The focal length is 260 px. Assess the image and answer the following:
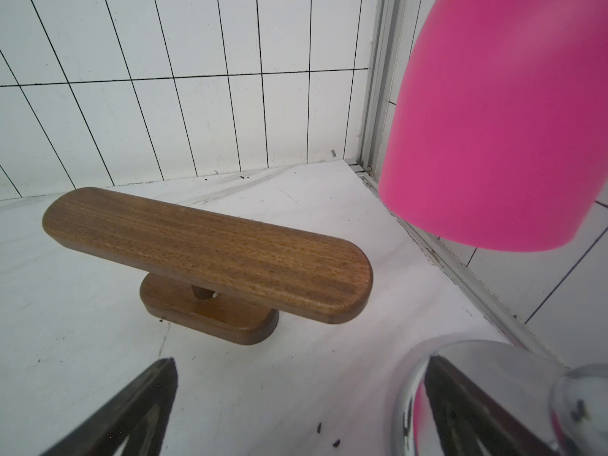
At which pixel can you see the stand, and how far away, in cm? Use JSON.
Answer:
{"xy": [203, 252], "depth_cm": 16.9}

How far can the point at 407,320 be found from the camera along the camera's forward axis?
0.748 feet

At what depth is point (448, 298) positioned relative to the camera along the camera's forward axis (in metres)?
0.247

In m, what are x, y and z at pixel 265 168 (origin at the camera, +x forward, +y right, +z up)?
(0.481, -0.073, 0.104)

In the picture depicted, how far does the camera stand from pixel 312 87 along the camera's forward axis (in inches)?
16.72

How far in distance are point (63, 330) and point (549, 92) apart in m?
0.331

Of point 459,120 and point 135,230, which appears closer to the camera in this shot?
point 459,120

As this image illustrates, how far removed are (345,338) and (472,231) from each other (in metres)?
0.139

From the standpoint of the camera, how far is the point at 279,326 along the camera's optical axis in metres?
0.219

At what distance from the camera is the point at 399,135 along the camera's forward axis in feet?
0.400

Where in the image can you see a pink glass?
[516,129]

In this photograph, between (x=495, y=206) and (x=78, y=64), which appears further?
(x=78, y=64)

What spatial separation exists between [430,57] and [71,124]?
472 mm

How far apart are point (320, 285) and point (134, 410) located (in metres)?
0.100

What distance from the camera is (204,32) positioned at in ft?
1.147

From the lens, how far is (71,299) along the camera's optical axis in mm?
232

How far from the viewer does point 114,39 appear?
328 millimetres

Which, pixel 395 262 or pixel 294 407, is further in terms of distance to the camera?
pixel 395 262

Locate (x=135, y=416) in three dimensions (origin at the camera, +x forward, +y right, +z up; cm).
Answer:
(7.1, -4.8, -5.0)
